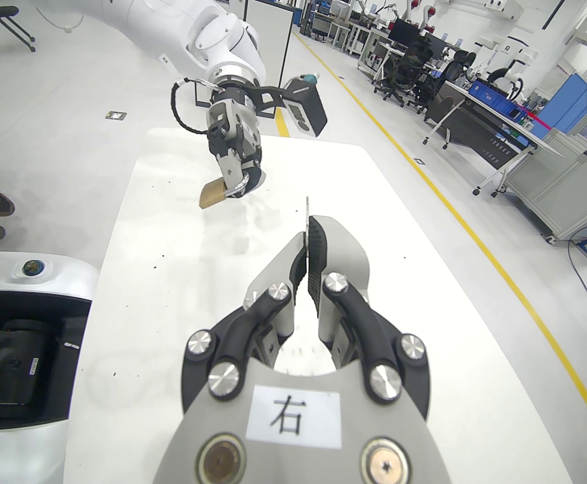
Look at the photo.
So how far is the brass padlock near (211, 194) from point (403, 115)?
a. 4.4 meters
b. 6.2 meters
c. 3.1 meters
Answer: a.
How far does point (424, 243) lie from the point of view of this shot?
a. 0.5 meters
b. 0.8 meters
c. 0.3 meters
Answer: a.
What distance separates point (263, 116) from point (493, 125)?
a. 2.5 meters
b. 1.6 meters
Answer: a.
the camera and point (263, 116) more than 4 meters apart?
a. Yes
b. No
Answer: b.
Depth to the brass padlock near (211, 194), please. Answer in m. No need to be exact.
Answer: 0.3 meters.
